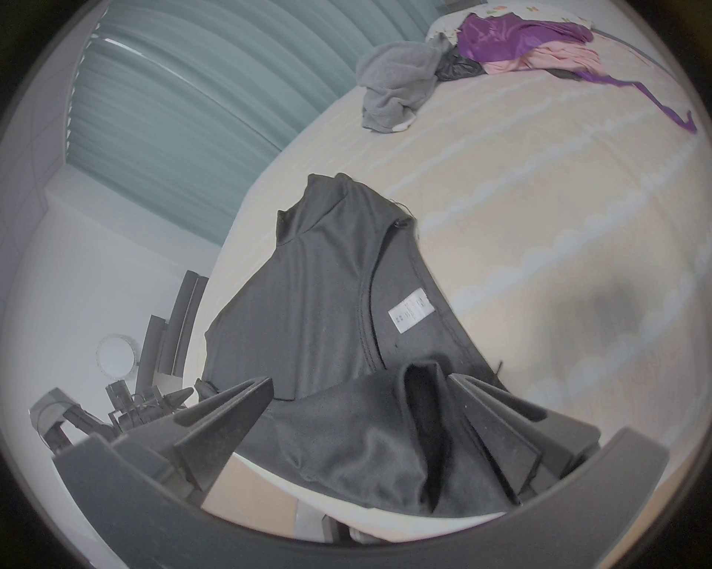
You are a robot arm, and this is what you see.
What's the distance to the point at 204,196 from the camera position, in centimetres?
156.8 centimetres
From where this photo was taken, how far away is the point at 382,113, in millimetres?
237 millimetres
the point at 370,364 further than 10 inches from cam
no
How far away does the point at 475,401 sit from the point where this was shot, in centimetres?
6.2 centimetres
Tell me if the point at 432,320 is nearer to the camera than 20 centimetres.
yes
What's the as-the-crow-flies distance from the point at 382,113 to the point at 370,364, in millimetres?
344 millimetres
